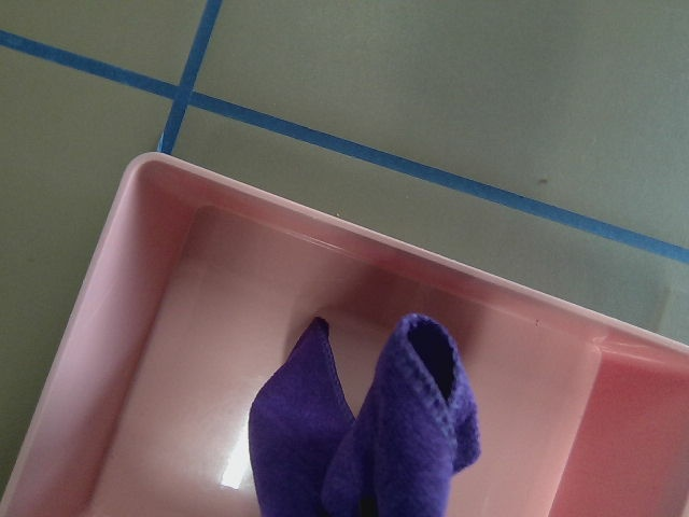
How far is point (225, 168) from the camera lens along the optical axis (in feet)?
1.134

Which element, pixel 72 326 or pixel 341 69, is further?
pixel 341 69

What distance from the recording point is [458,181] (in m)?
0.352

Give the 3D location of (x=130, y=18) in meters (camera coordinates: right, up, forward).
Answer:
(-0.149, 0.165, 0.345)

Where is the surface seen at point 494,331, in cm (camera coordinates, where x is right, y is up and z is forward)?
(10.4, -5.2, 34.8)

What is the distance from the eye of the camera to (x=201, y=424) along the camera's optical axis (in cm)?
33.9

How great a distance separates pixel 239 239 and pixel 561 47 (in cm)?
26.7

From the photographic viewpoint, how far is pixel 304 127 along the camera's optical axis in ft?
1.143

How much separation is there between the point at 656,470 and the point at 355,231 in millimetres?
217

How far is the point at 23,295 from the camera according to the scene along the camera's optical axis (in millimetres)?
339

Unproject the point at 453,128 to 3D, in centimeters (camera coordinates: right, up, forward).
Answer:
(7.6, 9.1, 35.3)

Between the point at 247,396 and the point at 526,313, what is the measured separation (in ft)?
0.660

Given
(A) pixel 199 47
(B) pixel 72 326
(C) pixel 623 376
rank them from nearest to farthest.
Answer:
(B) pixel 72 326, (C) pixel 623 376, (A) pixel 199 47

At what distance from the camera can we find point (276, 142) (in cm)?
34.7

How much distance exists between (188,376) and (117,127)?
178mm

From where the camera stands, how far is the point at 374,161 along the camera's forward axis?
1.148ft

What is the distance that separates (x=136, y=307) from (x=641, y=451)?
31.2 centimetres

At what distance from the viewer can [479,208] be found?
1.156ft

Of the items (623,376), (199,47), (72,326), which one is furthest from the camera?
(199,47)

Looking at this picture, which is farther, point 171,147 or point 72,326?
point 171,147

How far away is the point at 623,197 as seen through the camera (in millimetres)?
356
